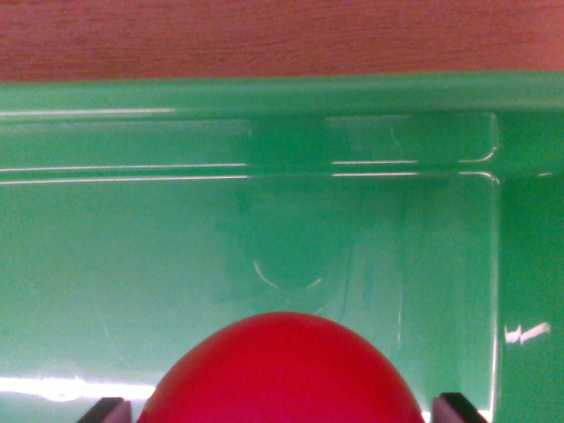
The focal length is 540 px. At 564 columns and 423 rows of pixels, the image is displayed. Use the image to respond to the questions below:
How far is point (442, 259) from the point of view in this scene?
0.977ft

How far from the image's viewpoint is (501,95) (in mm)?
162

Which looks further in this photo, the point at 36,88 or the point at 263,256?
the point at 263,256

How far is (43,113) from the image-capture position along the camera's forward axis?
16.7cm

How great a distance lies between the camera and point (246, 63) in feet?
0.951

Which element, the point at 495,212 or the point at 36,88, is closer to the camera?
the point at 36,88

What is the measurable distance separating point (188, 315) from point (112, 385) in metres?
0.060

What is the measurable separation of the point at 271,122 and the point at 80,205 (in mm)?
114

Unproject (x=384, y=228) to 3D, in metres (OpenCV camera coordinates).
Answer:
(0.055, 0.006, 0.296)

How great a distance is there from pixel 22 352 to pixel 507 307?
0.272 metres

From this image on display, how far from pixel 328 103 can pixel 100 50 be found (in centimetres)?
17.7

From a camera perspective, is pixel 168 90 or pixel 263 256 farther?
pixel 263 256

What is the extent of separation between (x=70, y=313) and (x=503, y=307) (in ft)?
0.791

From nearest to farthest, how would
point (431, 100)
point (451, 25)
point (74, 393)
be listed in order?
1. point (431, 100)
2. point (451, 25)
3. point (74, 393)

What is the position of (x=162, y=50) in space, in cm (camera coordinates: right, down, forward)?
(-6.6, -9.0, 29.0)

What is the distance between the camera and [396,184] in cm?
29.3

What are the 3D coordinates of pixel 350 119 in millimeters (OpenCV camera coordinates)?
(35, -53, 289)

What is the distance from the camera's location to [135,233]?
29.9cm

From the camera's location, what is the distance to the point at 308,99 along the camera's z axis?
16.4 cm

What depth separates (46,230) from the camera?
0.983 ft

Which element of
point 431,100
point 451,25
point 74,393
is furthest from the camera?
point 74,393

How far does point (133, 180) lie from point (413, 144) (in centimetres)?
15.3

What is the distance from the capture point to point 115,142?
0.293m
